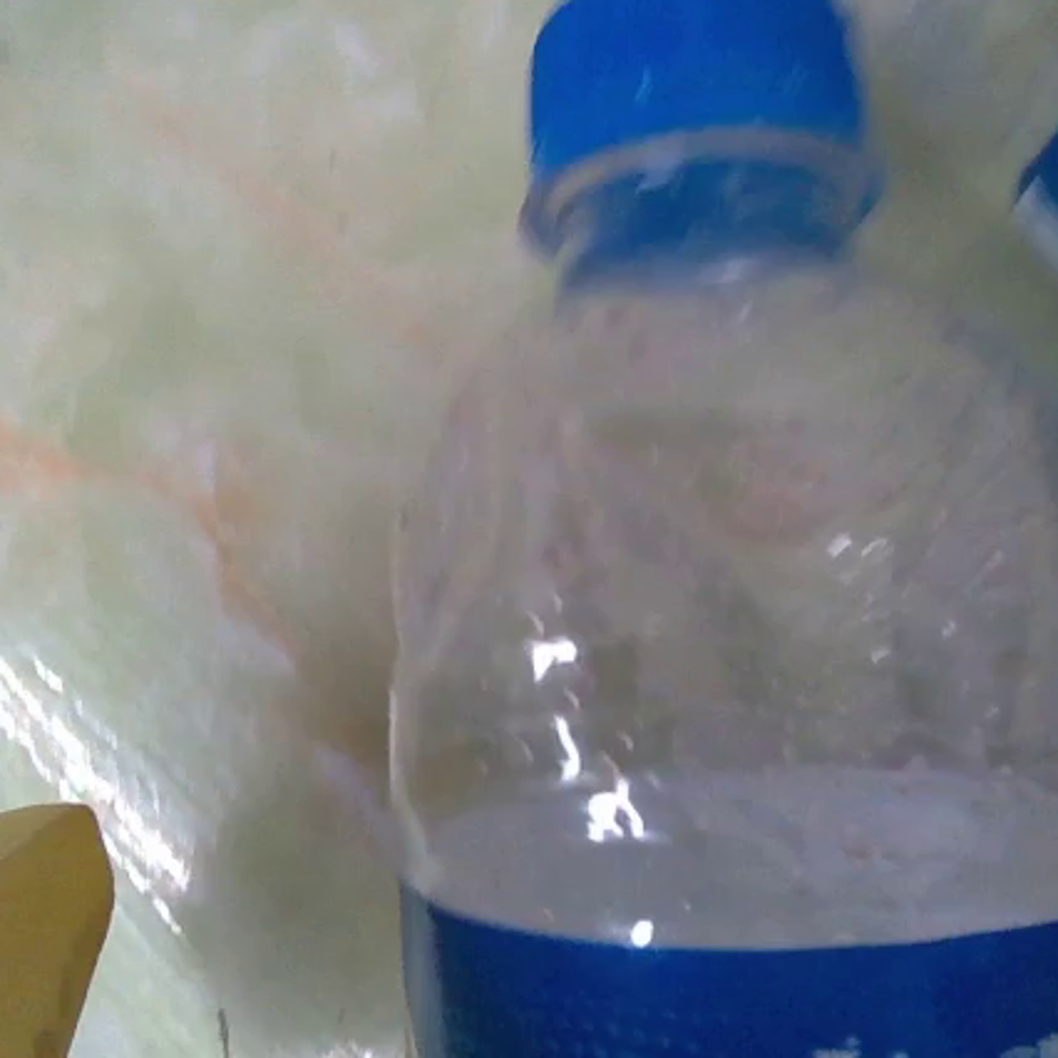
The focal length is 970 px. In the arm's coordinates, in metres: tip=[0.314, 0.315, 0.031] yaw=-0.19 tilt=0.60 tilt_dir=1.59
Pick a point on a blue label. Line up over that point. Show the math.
Blue label: pixel (783, 987)
Going straight down, the gripper lands at: (559, 842)
Offset right in the image ~ 0.018 m
Offset up in the image ~ -0.001 m
Image right, in the arm's axes = (cos(yaw), sin(yaw)) = (cos(-0.19), sin(-0.19)) = (0.982, -0.189)
Image up, in the arm's axes = (-sin(yaw), cos(yaw)) = (0.189, 0.982)
Move = offset right * image right + offset up * image up = 0.018 * (0.982, -0.189) + (-0.001) * (0.189, 0.982) = (0.017, -0.004) m
Target = tip + move = (0.314, 0.315) + (0.017, -0.004) = (0.331, 0.311) m
Length of the move = sqrt(0.017**2 + (-0.004)**2) = 0.017 m
Lined up before the move (within 0.02 m)? 0.017 < 0.02, so yes
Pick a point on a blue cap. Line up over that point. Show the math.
Blue cap: pixel (691, 53)
Going straight down, the gripper lands at: (559, 842)
Offset right in the image ~ 0.016 m
Offset up in the image ~ 0.069 m
Image right, in the arm's axes = (cos(yaw), sin(yaw)) = (cos(-0.19), sin(-0.19)) = (0.982, -0.189)
Image up, in the arm's axes = (-sin(yaw), cos(yaw)) = (0.189, 0.982)
Move = offset right * image right + offset up * image up = 0.016 * (0.982, -0.189) + 0.069 * (0.189, 0.982) = (0.029, 0.065) m
Target = tip + move = (0.314, 0.315) + (0.029, 0.065) = (0.343, 0.380) m
Length of the move = sqrt(0.029**2 + 0.065**2) = 0.071 m
Lined up before the move (within 0.02 m)? 0.071 >= 0.02, so no
